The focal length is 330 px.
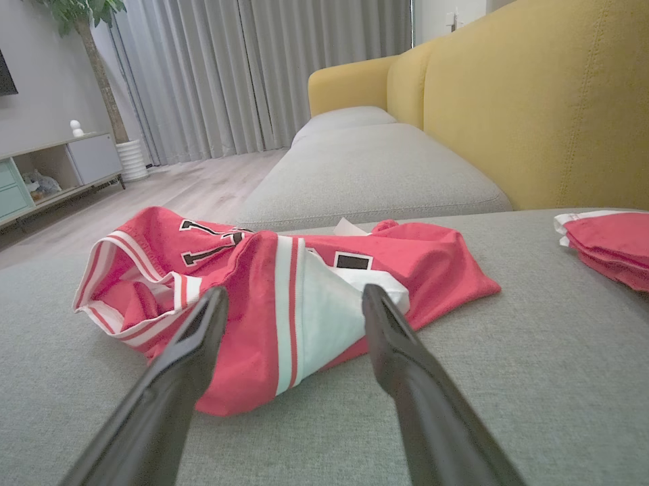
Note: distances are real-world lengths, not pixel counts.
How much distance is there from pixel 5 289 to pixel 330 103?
2.618 m

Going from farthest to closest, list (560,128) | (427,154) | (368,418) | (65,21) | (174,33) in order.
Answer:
1. (174,33)
2. (65,21)
3. (427,154)
4. (560,128)
5. (368,418)

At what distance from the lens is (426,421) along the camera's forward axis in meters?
0.064

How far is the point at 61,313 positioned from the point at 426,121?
4.785 ft

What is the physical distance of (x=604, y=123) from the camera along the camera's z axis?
512 millimetres

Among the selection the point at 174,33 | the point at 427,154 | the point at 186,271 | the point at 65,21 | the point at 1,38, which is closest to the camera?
the point at 186,271

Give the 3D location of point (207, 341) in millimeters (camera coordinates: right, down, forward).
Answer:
(-30, 26, 82)

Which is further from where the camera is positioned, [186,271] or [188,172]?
[188,172]

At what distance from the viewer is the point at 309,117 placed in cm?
354.5

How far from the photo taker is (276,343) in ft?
0.603

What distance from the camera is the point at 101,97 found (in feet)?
10.000

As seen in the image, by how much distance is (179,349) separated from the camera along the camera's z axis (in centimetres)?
7.7

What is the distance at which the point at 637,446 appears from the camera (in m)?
0.164

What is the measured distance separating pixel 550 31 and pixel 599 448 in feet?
2.048

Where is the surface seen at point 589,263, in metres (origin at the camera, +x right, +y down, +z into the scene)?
(0.226, 0.018, 0.302)

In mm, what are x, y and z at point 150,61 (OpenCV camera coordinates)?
(-1799, -1891, 3395)

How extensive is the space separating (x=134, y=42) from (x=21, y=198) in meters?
2.315

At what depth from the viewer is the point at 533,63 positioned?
608 mm

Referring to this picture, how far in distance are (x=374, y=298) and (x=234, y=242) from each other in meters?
0.179

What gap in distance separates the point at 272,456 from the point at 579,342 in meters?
0.208

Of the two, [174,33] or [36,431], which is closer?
[36,431]

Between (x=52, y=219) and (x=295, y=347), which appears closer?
(x=295, y=347)

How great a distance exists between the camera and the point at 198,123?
362.2 centimetres
